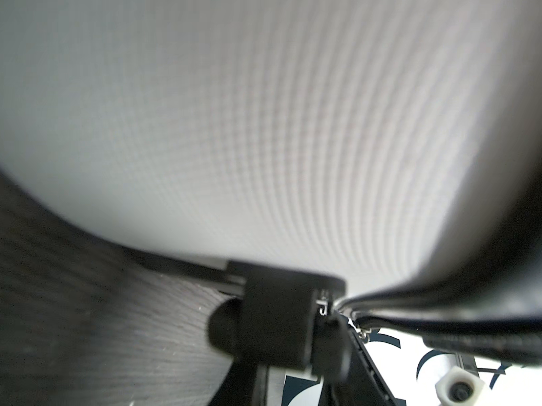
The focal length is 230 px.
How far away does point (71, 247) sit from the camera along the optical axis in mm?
73

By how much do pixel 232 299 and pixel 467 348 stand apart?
0.253 feet

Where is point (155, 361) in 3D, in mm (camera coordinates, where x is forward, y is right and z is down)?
(113, -52, 68)

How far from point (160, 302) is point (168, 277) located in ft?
0.03

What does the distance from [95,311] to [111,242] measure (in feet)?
0.07

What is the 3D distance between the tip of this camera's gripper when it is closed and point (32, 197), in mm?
90

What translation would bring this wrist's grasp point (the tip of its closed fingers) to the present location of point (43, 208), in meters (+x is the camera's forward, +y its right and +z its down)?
(-0.030, -0.067, -0.046)

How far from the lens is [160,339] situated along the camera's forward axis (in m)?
0.11

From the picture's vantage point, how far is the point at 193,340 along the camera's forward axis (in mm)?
144

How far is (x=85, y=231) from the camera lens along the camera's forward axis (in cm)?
7.5

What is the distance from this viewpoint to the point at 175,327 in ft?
0.41

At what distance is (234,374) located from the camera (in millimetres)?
69

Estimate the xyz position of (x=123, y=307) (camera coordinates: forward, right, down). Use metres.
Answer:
(0.092, -0.055, 0.036)

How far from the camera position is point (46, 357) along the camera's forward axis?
0.229ft

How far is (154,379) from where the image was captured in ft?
0.37

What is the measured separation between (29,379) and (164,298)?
0.05m

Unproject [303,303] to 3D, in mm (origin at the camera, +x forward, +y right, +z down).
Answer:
(63, 9, 26)

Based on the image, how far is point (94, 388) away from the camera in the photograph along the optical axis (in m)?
0.09

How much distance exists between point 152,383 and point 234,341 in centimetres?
7.8
